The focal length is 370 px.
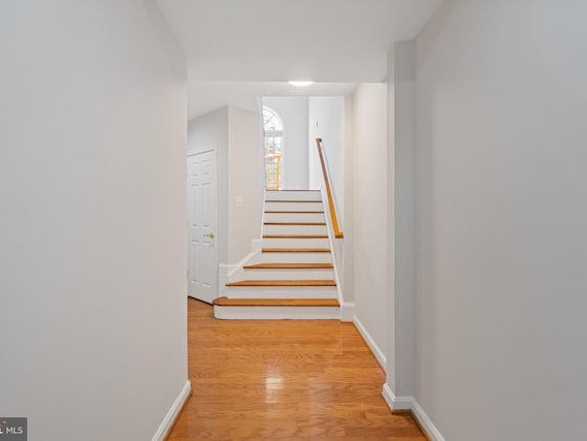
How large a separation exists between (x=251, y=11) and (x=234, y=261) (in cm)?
329

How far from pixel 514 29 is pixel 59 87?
1421mm

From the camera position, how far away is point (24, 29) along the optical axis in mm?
873

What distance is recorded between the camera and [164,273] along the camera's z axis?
1953mm

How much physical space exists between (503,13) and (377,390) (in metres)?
2.19

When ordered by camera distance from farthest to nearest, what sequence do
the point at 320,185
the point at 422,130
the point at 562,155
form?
the point at 320,185, the point at 422,130, the point at 562,155

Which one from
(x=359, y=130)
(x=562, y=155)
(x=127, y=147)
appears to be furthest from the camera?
(x=359, y=130)

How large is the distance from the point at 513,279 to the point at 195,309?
3.96m

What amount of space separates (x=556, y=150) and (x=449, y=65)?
0.86m

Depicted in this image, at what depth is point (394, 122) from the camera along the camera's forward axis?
2.21 m

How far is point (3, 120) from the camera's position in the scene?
2.67 ft

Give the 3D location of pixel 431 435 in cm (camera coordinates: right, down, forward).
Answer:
(71, 110, 190)

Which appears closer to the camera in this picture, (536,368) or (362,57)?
(536,368)

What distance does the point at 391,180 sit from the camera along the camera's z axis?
226 centimetres

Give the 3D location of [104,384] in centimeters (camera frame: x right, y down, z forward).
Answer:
(-66, 57, 127)

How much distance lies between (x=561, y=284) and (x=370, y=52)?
6.03 feet

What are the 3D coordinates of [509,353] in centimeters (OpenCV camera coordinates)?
(74, 46, 128)

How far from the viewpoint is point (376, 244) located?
3.10m

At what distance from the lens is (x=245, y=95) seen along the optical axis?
425 centimetres

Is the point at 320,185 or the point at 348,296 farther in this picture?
the point at 320,185

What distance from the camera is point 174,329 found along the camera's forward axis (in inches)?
84.2

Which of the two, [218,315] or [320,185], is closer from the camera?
[218,315]

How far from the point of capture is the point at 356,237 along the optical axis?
382 centimetres
